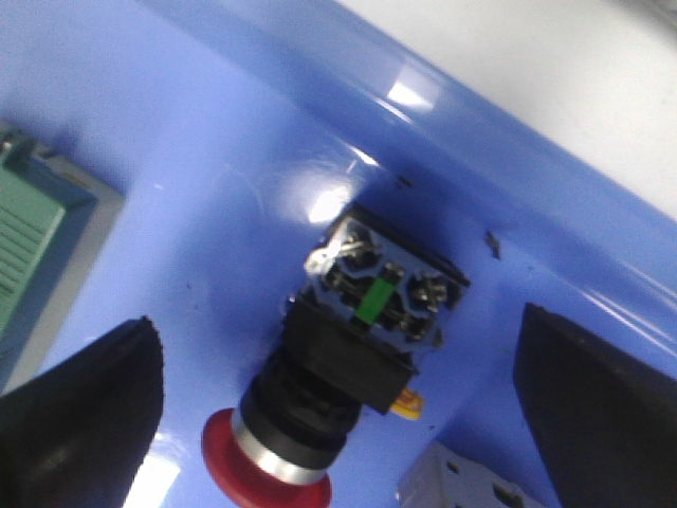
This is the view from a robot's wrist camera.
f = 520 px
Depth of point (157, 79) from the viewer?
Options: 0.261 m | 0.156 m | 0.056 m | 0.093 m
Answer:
0.156 m
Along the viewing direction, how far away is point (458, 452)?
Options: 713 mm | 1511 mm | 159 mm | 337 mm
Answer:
159 mm
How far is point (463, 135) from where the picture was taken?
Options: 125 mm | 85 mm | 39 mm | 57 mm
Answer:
125 mm
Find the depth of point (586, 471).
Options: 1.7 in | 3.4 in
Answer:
3.4 in
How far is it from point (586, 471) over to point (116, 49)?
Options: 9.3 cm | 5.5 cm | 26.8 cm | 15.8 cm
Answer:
15.8 cm
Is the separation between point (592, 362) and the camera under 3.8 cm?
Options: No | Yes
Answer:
No
